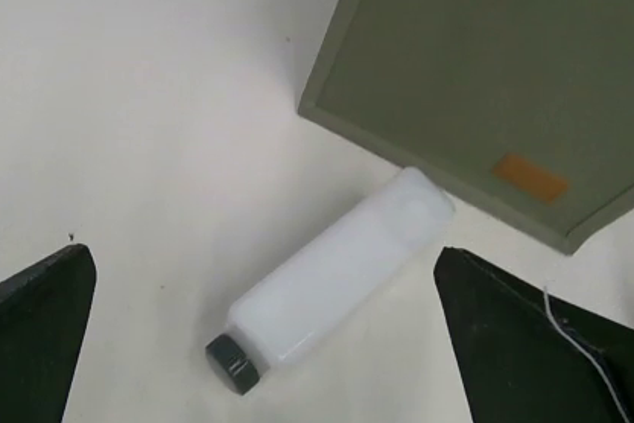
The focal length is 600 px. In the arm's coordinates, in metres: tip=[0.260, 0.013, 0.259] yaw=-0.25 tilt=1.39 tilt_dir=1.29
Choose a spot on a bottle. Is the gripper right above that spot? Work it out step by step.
Bottle: pixel (277, 323)
Going straight down, the gripper lands at: (201, 418)
Gap right in the picture: about 0.035 m
Gap up in the picture: about 0.044 m
Picture right, in the arm's axes = (cos(yaw), sin(yaw)) = (cos(-0.25), sin(-0.25)) = (0.969, -0.247)
Picture up, in the arm's axes = (-sin(yaw), cos(yaw)) = (0.247, 0.969)
Move = gap right * picture right + gap up * picture up = 0.035 * (0.969, -0.247) + 0.044 * (0.247, 0.969) = (0.045, 0.034) m
Goal = tip + move = (0.260, 0.013) + (0.045, 0.034) = (0.305, 0.047) m
Distance to move = sqrt(0.045^2 + 0.034^2) = 0.056 m
Lined up (within 0.02 m)? 0.056 >= 0.02, so no
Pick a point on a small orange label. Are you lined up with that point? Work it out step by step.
Small orange label: pixel (513, 168)
Going straight down, the gripper lands at: (201, 418)
Gap right in the picture: about 0.225 m
Gap up in the picture: about 0.184 m
Picture right, in the arm's axes = (cos(yaw), sin(yaw)) = (cos(-0.25), sin(-0.25)) = (0.969, -0.247)
Picture up, in the arm's axes = (-sin(yaw), cos(yaw)) = (0.247, 0.969)
Move = gap right * picture right + gap up * picture up = 0.225 * (0.969, -0.247) + 0.184 * (0.247, 0.969) = (0.263, 0.123) m
Goal = tip + move = (0.260, 0.013) + (0.263, 0.123) = (0.523, 0.136) m
Distance to move = sqrt(0.263^2 + 0.123^2) = 0.290 m
Lined up (within 0.02 m)? 0.290 >= 0.02, so no
